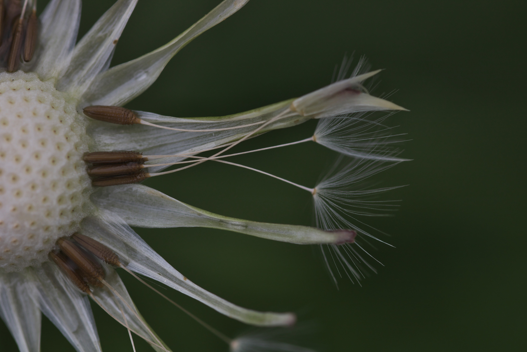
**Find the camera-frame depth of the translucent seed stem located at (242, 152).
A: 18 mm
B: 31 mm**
B

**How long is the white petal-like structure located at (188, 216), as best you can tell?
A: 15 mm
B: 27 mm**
A

